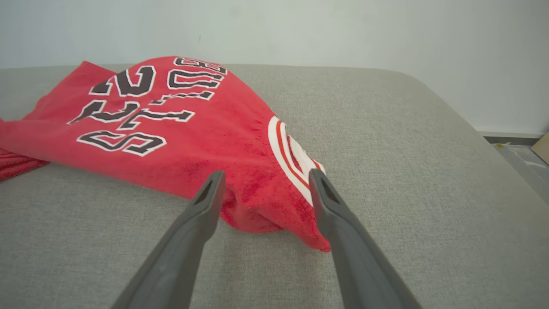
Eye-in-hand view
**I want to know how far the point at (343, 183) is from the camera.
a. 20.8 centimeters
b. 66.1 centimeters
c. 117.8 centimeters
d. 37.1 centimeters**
a

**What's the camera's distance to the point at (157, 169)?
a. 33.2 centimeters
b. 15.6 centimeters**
b

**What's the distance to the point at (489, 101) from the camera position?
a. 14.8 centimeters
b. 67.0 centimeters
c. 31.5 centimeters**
b

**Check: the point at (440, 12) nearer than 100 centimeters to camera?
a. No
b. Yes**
b

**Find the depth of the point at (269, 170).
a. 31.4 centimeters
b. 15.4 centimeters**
b

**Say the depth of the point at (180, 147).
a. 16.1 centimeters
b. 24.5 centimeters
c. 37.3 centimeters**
a

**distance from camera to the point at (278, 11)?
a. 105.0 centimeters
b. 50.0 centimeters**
b

